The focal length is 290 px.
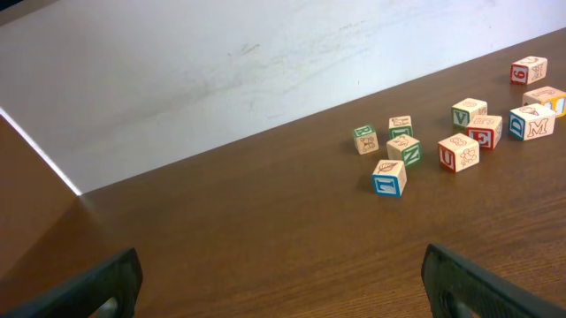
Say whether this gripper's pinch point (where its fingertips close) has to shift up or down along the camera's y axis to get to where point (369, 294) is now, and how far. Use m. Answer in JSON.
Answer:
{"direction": "down", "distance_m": 0.086}

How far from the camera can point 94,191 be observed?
68.7 centimetres

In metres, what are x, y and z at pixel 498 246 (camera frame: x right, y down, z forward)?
(0.189, 0.076, 0.250)

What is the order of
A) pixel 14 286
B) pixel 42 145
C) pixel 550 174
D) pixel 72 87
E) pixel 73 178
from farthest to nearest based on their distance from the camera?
1. pixel 73 178
2. pixel 42 145
3. pixel 72 87
4. pixel 14 286
5. pixel 550 174

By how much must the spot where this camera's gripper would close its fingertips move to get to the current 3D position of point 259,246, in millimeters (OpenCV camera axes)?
(-28, 72, 253)

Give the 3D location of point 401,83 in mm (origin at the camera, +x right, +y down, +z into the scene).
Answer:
(245, -160, 598)

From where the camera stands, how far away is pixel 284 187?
0.433 metres

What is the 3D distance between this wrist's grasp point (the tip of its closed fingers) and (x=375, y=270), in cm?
20.9

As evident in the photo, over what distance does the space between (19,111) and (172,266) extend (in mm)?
518

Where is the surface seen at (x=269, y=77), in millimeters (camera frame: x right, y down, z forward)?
(-29, -166, 577)

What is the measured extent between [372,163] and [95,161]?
2.006ft

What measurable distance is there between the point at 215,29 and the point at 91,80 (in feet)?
0.889

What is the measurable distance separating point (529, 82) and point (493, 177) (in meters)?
0.236

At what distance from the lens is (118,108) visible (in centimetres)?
59.4

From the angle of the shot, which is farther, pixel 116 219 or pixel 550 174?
pixel 116 219

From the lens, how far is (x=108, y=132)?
0.619 meters

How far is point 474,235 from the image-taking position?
0.266 m

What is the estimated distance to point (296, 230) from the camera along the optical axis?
0.351 metres

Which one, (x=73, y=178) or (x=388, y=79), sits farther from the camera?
(x=73, y=178)

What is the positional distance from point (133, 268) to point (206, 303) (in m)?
0.247

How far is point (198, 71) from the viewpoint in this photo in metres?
0.564

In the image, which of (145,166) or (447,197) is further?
(145,166)

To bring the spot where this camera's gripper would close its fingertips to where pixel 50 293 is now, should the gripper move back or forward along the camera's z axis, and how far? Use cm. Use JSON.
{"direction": "back", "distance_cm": 3.1}

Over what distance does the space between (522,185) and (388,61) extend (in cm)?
36.2

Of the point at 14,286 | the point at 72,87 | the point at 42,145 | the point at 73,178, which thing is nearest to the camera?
the point at 14,286

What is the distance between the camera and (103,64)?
0.549 m

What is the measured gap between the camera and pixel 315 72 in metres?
0.578
